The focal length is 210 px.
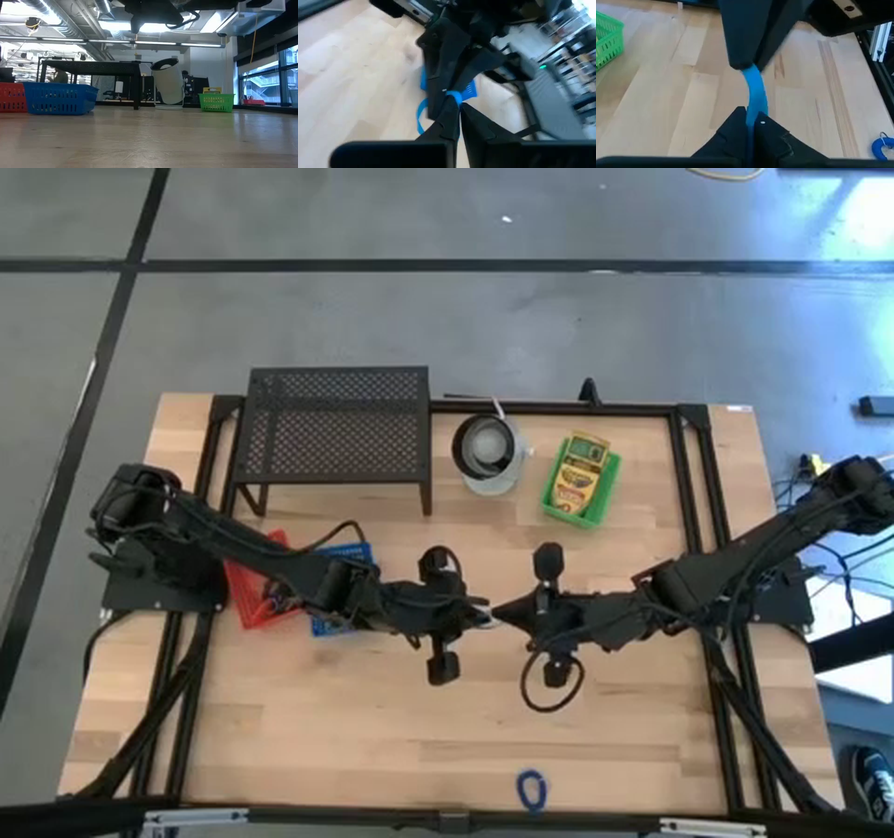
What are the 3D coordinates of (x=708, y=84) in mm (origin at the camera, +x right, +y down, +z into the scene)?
(-61, 1, 339)

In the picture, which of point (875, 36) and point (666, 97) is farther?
point (875, 36)

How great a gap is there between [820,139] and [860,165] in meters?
0.291

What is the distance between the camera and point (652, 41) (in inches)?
15.14

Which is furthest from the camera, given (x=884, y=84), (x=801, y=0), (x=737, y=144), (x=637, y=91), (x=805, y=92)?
(x=884, y=84)

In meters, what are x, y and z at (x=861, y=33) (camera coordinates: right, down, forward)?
(0.262, -0.114, 0.488)

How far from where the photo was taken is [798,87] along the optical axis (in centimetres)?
36.3

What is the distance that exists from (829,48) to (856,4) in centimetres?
31.6

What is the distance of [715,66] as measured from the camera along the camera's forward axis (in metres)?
0.365

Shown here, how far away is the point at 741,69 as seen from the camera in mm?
87

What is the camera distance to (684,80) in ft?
1.106

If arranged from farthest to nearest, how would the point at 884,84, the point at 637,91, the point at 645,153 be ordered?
the point at 884,84
the point at 637,91
the point at 645,153

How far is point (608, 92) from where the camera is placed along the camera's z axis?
0.987 feet

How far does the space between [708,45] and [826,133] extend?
0.254m

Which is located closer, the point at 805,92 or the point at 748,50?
the point at 748,50

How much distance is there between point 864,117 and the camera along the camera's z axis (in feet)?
1.128

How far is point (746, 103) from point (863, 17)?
0.208 meters

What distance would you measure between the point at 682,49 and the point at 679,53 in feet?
0.044

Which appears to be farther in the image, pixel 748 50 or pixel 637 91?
pixel 637 91

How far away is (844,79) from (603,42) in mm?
418

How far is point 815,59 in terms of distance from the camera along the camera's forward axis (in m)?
0.417

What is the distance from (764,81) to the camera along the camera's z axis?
361 millimetres

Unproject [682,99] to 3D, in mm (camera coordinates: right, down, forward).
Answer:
(-98, 24, 314)
